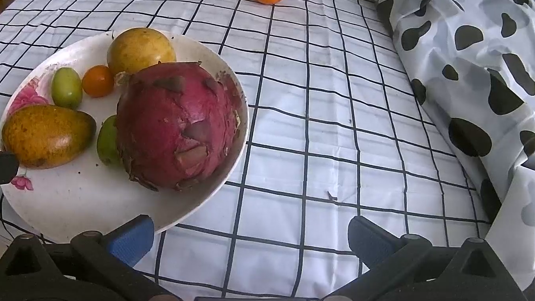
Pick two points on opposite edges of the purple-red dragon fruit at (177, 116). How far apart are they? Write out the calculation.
Physical size ≈ 7.3 cm
Edge pixels: (177, 62), (177, 189)
Size in pixels = 189 − 62 = 127 px
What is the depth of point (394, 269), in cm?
6.8
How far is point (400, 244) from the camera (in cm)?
8.7
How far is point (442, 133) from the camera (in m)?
0.287
